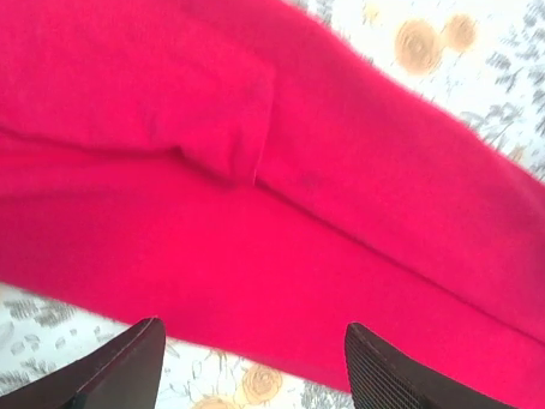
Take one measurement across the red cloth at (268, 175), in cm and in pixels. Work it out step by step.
True size: about 20.4 cm
Endpoints: (215, 345), (316, 23)
Size in the image = sqrt((316 - 215)^2 + (345 - 23)^2) = 337 px
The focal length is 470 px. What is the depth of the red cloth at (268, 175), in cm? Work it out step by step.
Distance = focal length * true size / size in the image = 470 * 20.4 / 337 = 28.5 cm
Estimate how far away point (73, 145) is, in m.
0.251
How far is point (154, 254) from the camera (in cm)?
27.1
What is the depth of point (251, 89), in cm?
27.4
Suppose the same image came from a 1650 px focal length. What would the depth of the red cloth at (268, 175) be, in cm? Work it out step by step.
Distance = focal length * true size / size in the image = 1650 * 20.4 / 337 = 99.9 cm
